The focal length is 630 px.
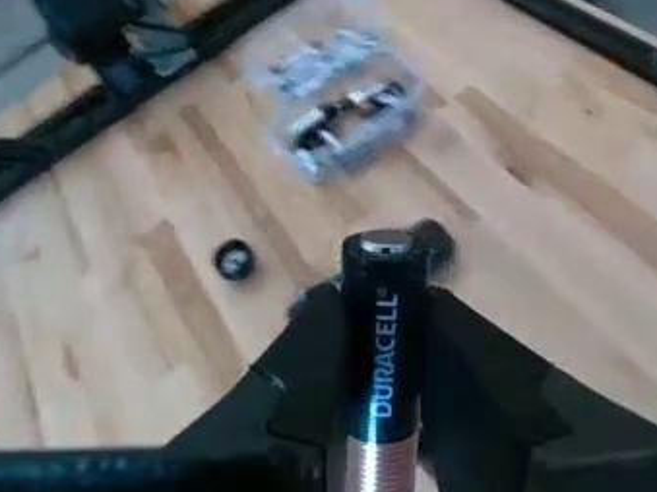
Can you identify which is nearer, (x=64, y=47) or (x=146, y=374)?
(x=146, y=374)

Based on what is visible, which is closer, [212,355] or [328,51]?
[212,355]

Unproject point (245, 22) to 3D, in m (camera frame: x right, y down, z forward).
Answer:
(-0.100, -0.269, 0.735)

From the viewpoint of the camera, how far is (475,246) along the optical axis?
48.3 centimetres

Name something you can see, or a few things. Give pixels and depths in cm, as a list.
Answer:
- battery (378, 384): 9.4 cm

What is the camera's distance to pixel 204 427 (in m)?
0.062

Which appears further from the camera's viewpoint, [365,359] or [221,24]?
[221,24]

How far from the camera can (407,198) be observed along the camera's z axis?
20.91 inches

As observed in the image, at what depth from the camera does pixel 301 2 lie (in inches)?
29.08

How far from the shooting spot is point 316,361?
7.6cm

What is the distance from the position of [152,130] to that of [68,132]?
0.352ft

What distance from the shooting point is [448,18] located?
2.080 ft

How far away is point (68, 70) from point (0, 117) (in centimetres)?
11.0

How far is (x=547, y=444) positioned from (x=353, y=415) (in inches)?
1.65

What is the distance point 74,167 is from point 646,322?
60.1 cm

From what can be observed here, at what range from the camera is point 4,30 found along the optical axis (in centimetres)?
272.8

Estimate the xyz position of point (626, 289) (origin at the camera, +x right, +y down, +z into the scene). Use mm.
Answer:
(202, 29, 427)

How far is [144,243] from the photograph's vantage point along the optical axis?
0.610 meters
